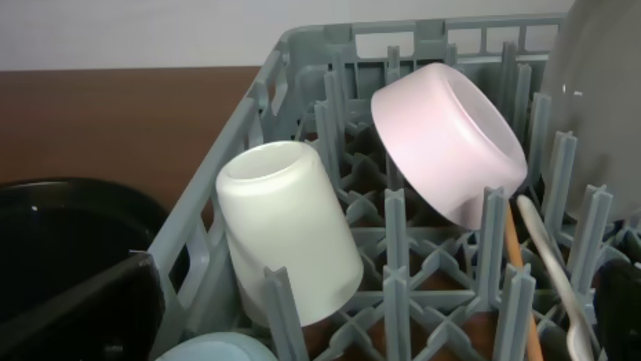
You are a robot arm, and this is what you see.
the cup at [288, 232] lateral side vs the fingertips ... Left.
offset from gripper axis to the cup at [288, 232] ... Left by 0.04 m; down by 0.08 m.
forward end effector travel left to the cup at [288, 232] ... 0.11 m.
